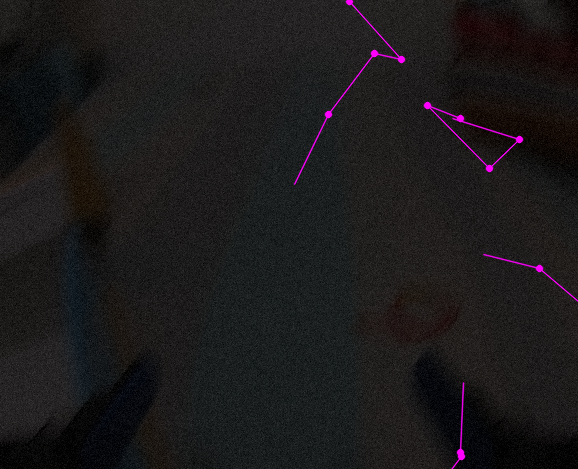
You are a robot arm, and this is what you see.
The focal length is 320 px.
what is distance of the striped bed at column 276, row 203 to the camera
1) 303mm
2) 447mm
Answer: 2)
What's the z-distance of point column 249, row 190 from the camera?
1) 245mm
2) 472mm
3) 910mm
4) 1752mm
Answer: 2)
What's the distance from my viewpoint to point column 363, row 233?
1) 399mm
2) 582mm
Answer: 1)
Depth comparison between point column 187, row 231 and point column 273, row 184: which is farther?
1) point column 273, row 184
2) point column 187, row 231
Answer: 1)
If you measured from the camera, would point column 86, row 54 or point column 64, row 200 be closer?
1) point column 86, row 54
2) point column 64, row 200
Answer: 2)
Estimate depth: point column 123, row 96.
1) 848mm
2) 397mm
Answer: 1)
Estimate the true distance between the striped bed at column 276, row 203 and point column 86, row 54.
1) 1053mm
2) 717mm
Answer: 1)
